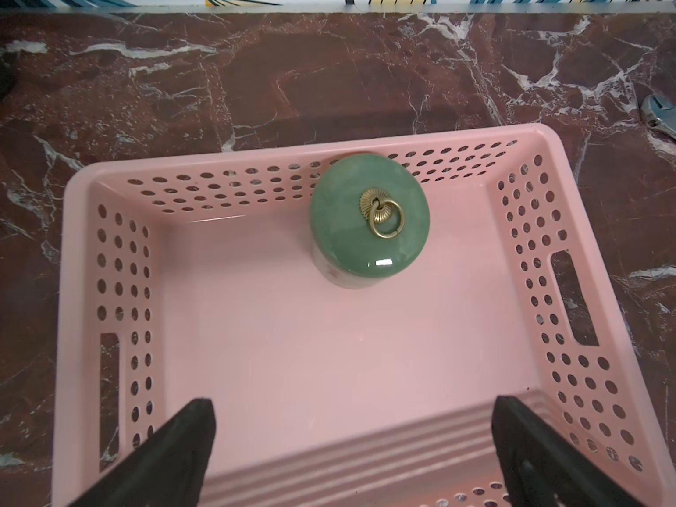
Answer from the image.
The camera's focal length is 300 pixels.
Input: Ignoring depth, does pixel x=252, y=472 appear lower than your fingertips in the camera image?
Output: Yes.
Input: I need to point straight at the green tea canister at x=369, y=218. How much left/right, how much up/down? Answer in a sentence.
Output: Centering the claw on the green tea canister at x=369, y=218 means moving it 1.0 cm to the right and 1.9 cm up.
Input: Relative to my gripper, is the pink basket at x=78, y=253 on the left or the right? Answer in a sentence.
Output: Horizontally, the pink basket at x=78, y=253 is offset from the gripper to the left.
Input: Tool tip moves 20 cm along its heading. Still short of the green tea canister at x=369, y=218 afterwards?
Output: no
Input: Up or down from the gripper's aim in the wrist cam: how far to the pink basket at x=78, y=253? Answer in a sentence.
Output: Viewed through the wrist-mounted camera, the pink basket at x=78, y=253 is displaced vertically from the gripper's boresight by 0.8 cm up.
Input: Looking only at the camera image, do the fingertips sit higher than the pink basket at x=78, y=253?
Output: No.
